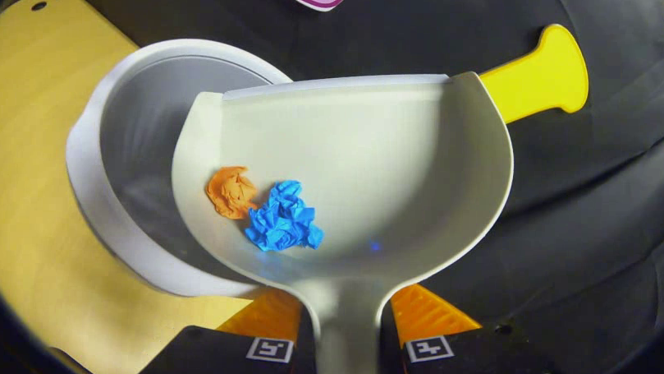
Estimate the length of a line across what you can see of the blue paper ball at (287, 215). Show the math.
Actual span: about 4.1 cm
Opposite edges: (248, 218), (315, 213)
Span in the image = sqrt((315 - 248)^2 + (218 - 213)^2) = 67 px
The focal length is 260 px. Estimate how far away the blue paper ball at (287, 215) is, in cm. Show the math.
Depth = focal length * actual span / span in the image = 260 * 4.1 / 67 = 15.9 cm
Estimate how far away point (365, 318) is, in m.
0.089
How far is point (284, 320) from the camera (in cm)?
8.6
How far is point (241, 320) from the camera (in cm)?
8.2
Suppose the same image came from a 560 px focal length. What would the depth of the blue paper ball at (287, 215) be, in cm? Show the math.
Depth = focal length * actual span / span in the image = 560 * 4.1 / 67 = 34.3 cm
